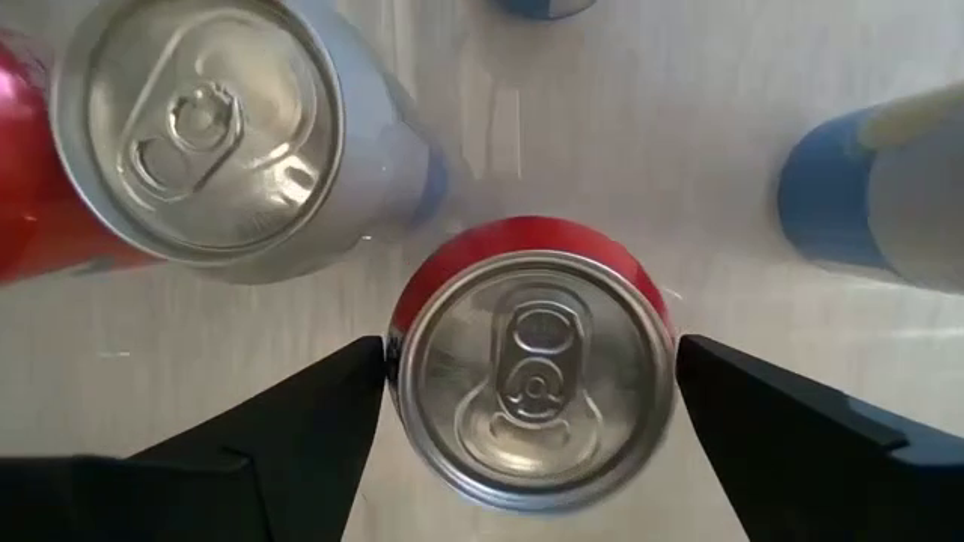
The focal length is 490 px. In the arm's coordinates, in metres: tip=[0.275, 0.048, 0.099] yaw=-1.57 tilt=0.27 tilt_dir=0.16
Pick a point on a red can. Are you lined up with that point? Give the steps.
Red can: pixel (530, 371)
Where the gripper would land: (537, 354)
Error right in the image ≈ -0.002 m
Error up in the image ≈ 0.000 m
Image right, in the arm's axes = (cos(yaw), sin(yaw)) = (cos(-1.57), sin(-1.57)) = (0.001, -1.000)
Image up, in the arm's axes = (-sin(yaw), cos(yaw)) = (1.000, 0.001)
Move = error right * image right + error up * image up = -0.002 * (0.001, -1.000) + 0.000 * (1.000, 0.001) = (0.000, 0.002) m
Goal = tip + move = (0.275, 0.048) + (0.000, 0.002) = (0.275, 0.050) m
Distance to move = sqrt(0.000^2 + 0.002^2) = 0.002 m
Lined up (within 0.02 m)? 0.002 < 0.02, so yes
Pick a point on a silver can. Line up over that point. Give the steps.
Silver can: pixel (211, 128)
Where the gripper would land: (537, 354)
Error right in the image ≈ -0.064 m
Error up in the image ≈ 0.047 m
Image right, in the arm's axes = (cos(yaw), sin(yaw)) = (cos(-1.57), sin(-1.57)) = (0.001, -1.000)
Image up, in the arm's axes = (-sin(yaw), cos(yaw)) = (1.000, 0.001)
Move = error right * image right + error up * image up = -0.064 * (0.001, -1.000) + 0.047 * (1.000, 0.001) = (0.047, 0.064) m
Goal = tip + move = (0.275, 0.048) + (0.047, 0.064) = (0.322, 0.112) m
Distance to move = sqrt(0.047^2 + 0.064^2) = 0.079 m
Lined up before moving (within 0.02 m)? 0.079 >= 0.02, so no
